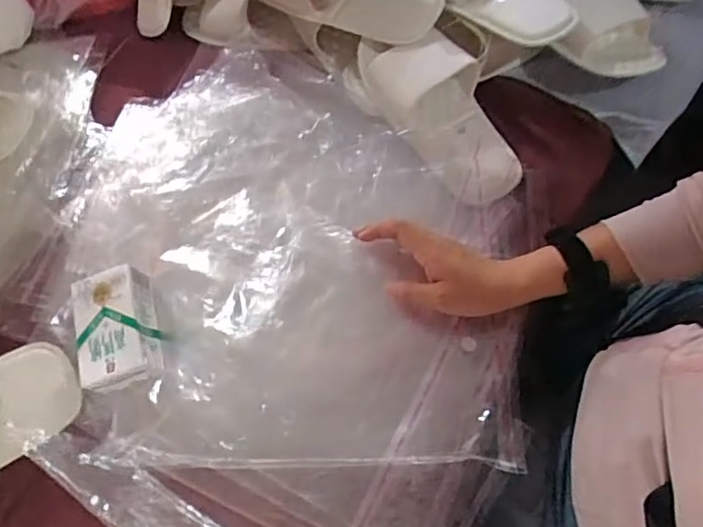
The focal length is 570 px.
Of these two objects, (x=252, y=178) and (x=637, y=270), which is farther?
(x=252, y=178)

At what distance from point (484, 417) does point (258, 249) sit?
10.33 inches

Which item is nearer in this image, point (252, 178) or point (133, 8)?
point (252, 178)

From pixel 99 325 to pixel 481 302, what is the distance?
1.156 feet

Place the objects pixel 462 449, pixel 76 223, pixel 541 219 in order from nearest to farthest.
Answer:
pixel 462 449
pixel 541 219
pixel 76 223

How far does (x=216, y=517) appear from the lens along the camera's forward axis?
49.0 centimetres

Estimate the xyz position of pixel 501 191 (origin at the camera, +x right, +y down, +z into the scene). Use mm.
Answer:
(147, -71, 562)

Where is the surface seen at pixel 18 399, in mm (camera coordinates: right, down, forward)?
(-307, 126, 526)

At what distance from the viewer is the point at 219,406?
1.673ft

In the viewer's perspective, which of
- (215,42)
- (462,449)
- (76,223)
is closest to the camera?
(462,449)

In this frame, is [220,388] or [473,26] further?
[473,26]

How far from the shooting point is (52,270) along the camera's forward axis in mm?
603

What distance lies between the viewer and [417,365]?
0.512m

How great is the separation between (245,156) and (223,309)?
16.7cm

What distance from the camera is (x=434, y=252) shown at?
49.8 cm

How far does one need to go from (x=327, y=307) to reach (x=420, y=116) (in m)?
0.216

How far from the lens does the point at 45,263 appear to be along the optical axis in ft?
1.987

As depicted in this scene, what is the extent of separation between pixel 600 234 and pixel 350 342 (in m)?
0.240

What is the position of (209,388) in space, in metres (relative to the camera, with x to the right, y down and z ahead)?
(-0.128, 0.112, 0.515)

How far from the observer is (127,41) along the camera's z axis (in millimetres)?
724

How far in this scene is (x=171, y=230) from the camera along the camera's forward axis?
0.595 meters

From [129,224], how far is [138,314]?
0.115 m

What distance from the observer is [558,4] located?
564 mm
